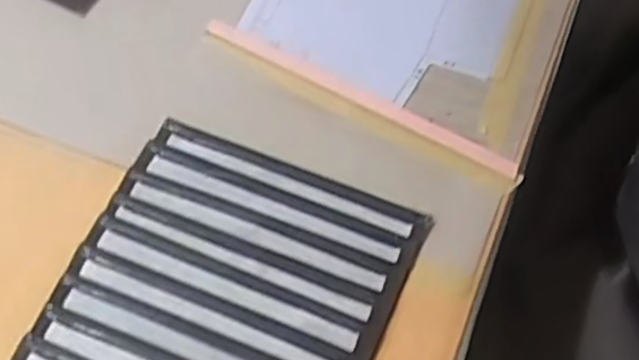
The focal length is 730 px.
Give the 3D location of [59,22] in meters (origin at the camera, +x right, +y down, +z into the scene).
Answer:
(-0.168, -0.102, 0.483)

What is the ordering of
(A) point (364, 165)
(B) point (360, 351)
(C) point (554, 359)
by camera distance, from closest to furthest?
1. (B) point (360, 351)
2. (A) point (364, 165)
3. (C) point (554, 359)

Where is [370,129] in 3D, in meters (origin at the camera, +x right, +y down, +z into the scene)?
(0.031, -0.030, 0.439)

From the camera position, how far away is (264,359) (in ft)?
1.246

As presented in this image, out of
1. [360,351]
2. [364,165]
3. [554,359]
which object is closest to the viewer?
[360,351]

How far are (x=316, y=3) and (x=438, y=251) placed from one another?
19.0 cm

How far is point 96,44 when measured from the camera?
1.543ft

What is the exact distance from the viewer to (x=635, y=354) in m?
0.463

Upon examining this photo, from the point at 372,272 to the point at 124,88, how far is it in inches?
7.51

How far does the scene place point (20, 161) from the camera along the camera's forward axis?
45.3 centimetres

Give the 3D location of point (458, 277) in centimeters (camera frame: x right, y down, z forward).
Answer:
(7.6, 5.3, 39.6)

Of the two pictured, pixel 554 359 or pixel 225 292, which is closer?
pixel 225 292

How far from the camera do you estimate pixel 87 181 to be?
0.442m

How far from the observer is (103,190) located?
17.23 inches

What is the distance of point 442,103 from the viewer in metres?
0.437

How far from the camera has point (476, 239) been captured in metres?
0.402

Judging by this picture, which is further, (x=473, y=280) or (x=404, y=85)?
(x=404, y=85)

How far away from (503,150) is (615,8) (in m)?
0.273

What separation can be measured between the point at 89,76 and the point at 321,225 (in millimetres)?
177

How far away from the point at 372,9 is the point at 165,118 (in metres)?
0.152

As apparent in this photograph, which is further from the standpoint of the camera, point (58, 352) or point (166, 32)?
point (166, 32)

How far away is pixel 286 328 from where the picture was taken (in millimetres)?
387
